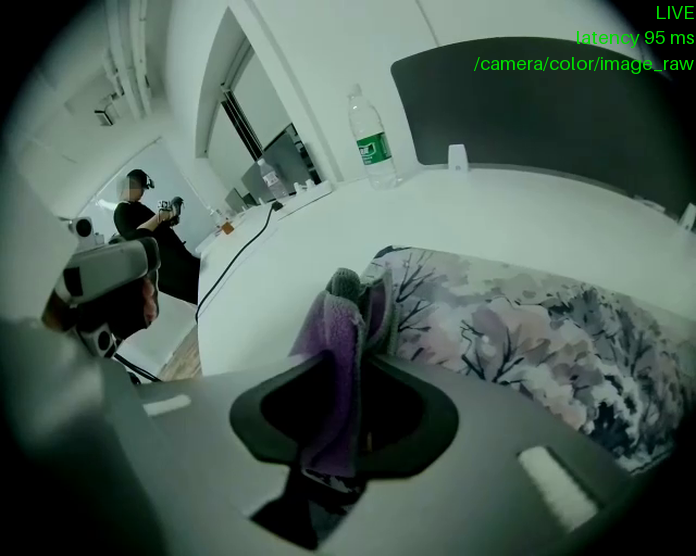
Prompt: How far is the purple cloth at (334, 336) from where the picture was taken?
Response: approx. 4.0 inches

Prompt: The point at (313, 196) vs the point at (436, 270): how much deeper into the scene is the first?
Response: approx. 14.1 inches

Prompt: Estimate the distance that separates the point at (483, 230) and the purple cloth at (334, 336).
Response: approx. 7.8 inches

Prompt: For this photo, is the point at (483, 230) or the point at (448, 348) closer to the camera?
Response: the point at (448, 348)

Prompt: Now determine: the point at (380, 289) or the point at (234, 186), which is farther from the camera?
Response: the point at (234, 186)

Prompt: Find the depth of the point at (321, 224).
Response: approx. 13.4 inches

